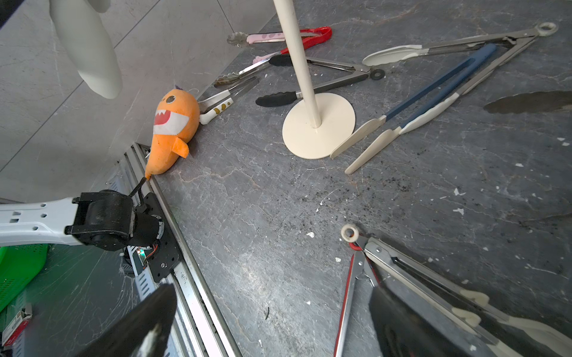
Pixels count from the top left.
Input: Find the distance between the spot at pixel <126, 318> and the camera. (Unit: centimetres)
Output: 6.5 cm
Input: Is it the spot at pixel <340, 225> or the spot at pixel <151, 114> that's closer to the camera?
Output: the spot at pixel <340, 225>
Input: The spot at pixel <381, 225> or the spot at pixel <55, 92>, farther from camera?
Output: the spot at pixel <55, 92>
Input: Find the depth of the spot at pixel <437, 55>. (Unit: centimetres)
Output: 34.7 cm
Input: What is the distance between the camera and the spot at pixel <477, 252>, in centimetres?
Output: 24.2 cm
